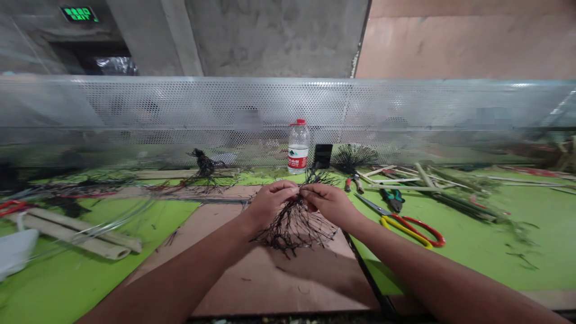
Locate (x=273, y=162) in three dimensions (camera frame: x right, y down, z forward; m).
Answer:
(-0.077, 0.003, 0.827)

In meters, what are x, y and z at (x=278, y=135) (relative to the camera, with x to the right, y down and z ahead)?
(-0.061, -0.277, 1.079)

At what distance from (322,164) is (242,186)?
53.8cm

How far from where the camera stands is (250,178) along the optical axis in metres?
0.641

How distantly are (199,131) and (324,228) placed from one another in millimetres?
1339

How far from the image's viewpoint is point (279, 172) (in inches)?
27.68

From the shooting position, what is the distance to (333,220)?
245 millimetres

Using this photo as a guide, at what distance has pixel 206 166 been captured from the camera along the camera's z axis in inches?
23.12

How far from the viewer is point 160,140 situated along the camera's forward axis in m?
1.345

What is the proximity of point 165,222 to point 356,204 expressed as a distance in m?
0.558

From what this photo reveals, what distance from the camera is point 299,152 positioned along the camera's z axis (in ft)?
2.024

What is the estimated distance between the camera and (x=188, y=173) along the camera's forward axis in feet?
2.221

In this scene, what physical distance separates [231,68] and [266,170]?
2226 millimetres

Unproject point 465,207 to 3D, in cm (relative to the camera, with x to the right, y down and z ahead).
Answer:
(56.3, 18.7, 44.2)

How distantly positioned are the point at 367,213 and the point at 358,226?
216 mm

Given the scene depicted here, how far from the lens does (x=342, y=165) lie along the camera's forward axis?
70.2 cm

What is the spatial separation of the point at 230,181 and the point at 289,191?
1.369 ft

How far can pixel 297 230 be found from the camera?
35.4 cm
